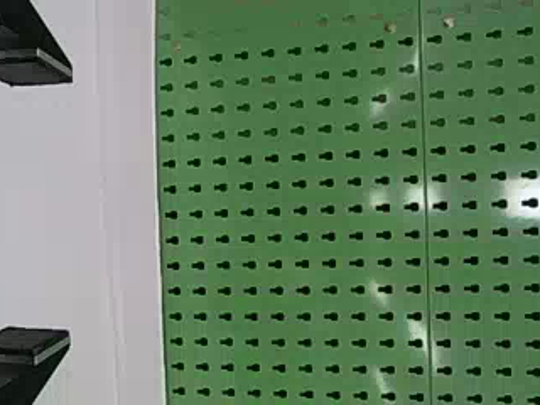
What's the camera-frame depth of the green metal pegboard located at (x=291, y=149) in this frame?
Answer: 676 mm.
